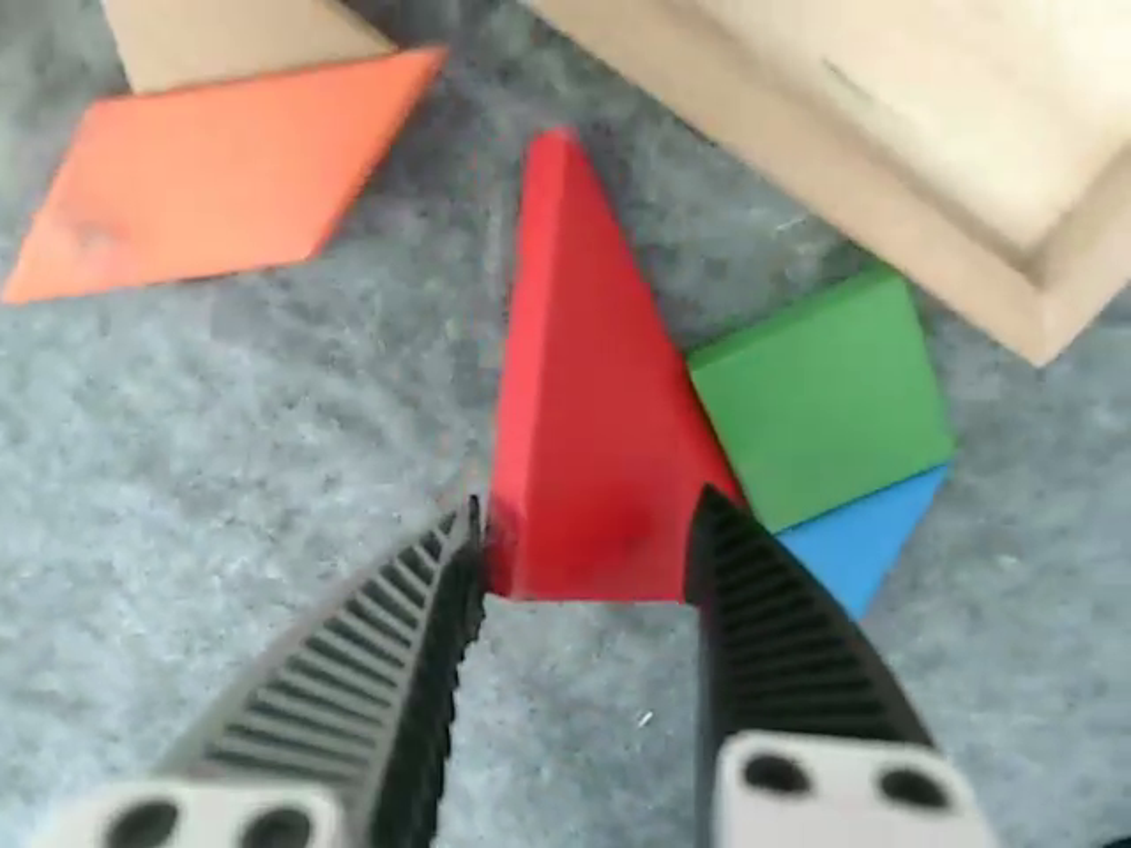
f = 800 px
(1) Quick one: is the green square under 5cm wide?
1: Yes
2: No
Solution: 1: Yes
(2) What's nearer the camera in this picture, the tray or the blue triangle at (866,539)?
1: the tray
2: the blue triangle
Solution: 1: the tray
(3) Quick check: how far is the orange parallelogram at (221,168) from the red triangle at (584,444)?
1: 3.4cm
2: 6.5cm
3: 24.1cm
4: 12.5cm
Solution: 2: 6.5cm
